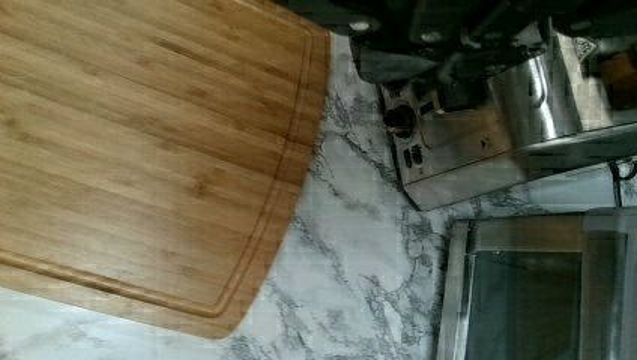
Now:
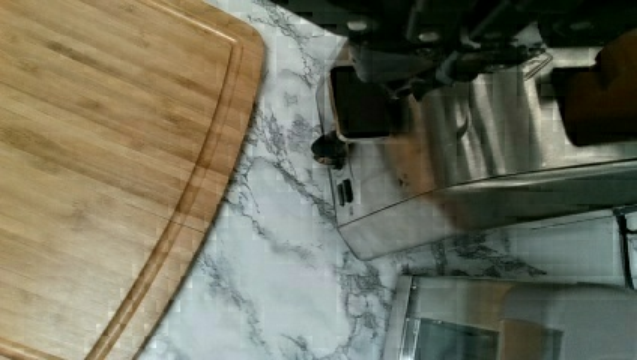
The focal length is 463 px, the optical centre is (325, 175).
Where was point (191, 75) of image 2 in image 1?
[274, 63]
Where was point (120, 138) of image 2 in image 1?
[224, 120]
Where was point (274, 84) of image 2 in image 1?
[335, 68]
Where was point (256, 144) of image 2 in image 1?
[326, 120]
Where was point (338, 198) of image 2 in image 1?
[404, 161]
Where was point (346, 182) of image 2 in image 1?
[415, 147]
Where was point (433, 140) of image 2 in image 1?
[510, 112]
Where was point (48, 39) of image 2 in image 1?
[155, 36]
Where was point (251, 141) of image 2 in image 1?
[322, 118]
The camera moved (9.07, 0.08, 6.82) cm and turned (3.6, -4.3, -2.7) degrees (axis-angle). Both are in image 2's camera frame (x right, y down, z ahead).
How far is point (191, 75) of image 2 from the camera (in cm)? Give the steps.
In image 1: (274, 63)
Lens distortion: small
Without the rotation = (274, 63) rotated by (-3.6, 4.3, 2.7) degrees = (314, 92)
Parallax in x = 314 - 191 = 123 px
Pixels from centre = 314 - 325 = -11 px
Depth = (focal length * move right - pixels from centre * move ahead) / parallax = (463 * 9.07 - (-11) * 6.82) / 123 = (4199.41 - (-75.02)) / 123 = 4274.43 / 123 = 34.8 cm
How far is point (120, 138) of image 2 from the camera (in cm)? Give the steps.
In image 1: (224, 120)
Lens distortion: small
Without the rotation = (224, 120) rotated by (-3.6, 4.3, 2.7) degrees = (262, 146)
Parallax in x = 262 - 120 = 142 px
Pixels from centre = 262 - 325 = -63 px
Depth = (focal length * move right - pixels from centre * move ahead) / parallax = (463 * 9.07 - (-63) * 6.82) / 142 = (4199.41 - (-429.66)) / 142 = 4629.07 / 142 = 32.6 cm
